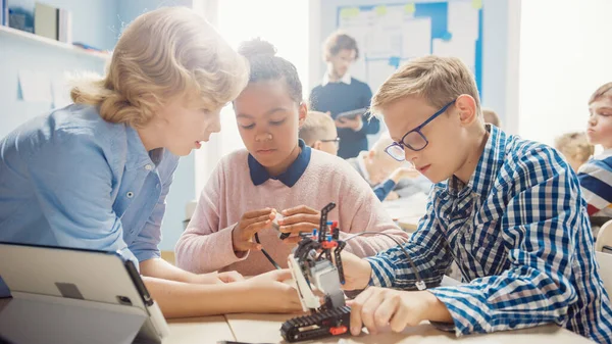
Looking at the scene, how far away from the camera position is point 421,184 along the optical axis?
13.5ft

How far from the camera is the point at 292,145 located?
1574mm

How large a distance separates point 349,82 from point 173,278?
124 inches

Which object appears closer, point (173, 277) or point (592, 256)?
point (592, 256)

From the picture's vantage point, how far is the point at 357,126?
4.07 metres

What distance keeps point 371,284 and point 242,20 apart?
3991 mm

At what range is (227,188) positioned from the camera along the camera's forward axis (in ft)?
5.36

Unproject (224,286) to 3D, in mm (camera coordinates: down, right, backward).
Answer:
(237, -168, -1073)

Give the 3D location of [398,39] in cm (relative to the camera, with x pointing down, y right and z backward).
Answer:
(-125, 87, -488)

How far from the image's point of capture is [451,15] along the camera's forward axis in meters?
4.77

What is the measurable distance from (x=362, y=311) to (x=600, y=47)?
438 centimetres

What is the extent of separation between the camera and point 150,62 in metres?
1.08

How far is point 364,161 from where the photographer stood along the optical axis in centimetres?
378

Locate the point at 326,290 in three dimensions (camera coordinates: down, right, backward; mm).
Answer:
(216, 38, -943)

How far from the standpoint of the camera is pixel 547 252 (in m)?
0.96

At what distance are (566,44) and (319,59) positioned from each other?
2.17 meters

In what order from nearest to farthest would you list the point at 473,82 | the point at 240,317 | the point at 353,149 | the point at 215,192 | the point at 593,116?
the point at 240,317
the point at 473,82
the point at 215,192
the point at 593,116
the point at 353,149

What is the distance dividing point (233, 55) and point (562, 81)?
13.5 ft

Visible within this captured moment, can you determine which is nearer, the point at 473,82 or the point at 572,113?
the point at 473,82

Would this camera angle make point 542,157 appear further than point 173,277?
No

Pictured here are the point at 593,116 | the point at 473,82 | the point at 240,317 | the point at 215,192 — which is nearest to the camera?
the point at 240,317

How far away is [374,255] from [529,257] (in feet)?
1.63

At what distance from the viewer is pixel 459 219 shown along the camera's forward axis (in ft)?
4.13
